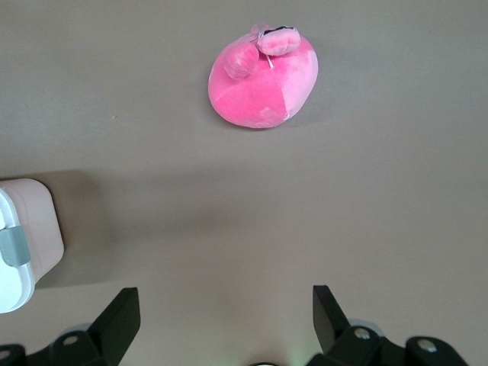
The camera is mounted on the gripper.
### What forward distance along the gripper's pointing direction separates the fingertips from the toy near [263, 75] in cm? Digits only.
28.4

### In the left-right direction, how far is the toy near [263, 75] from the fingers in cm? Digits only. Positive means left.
-3.9

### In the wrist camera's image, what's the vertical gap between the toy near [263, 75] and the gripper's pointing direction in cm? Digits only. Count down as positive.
-18.4

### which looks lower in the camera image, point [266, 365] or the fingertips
point [266, 365]

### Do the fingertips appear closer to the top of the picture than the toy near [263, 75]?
no

